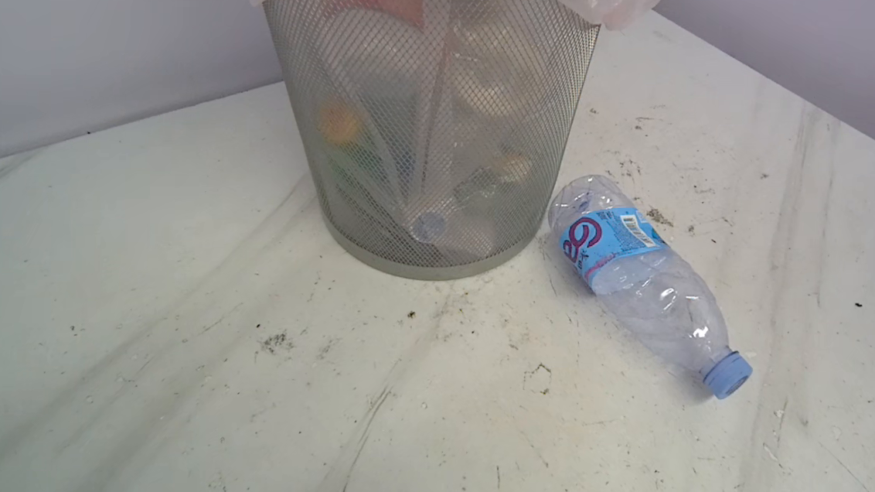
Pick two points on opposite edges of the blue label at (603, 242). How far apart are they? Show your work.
Actual size ~ 7.1 cm
Opposite edges: (570, 260), (644, 221)
Size in the image = sqrt((644 - 570)**2 + (260 - 221)**2) = 84 px
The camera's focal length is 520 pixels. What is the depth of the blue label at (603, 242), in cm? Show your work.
Depth = focal length * actual size / size in the image = 520 * 7.1 / 84 = 44.0 cm
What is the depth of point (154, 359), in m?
0.364
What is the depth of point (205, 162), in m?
0.499
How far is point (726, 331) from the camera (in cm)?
43.1
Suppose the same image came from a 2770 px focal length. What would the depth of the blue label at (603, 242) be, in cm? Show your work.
Depth = focal length * actual size / size in the image = 2770 * 7.1 / 84 = 234.1 cm
